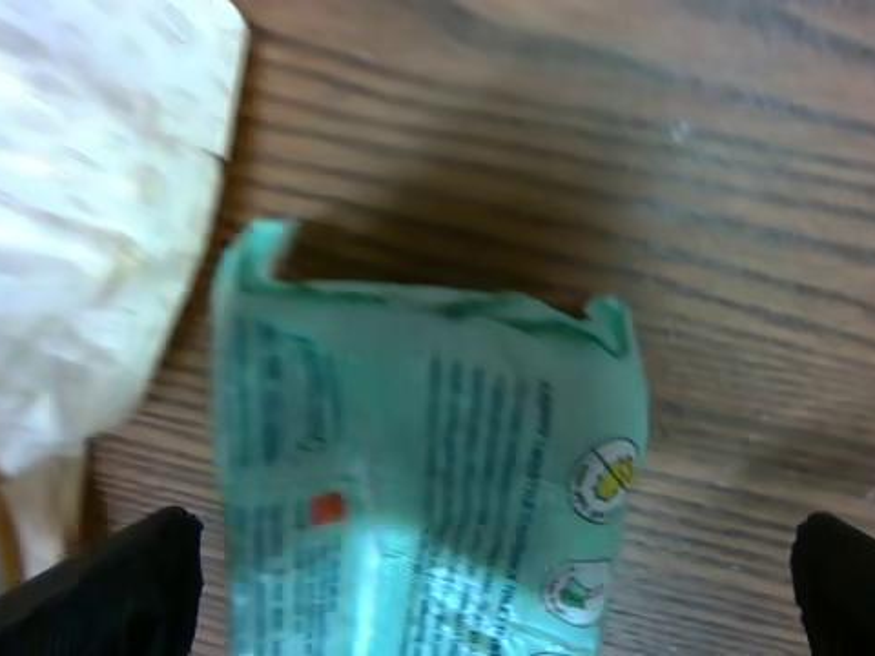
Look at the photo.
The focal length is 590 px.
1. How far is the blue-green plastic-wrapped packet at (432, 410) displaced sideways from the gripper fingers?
Left 1.1 cm
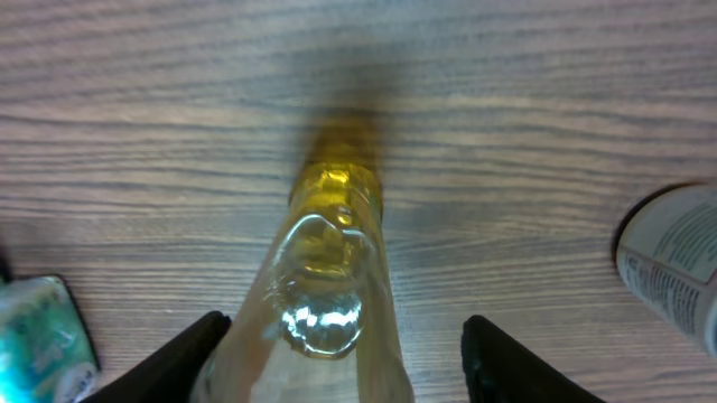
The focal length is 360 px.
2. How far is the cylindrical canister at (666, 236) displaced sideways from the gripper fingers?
Right 13.9 cm
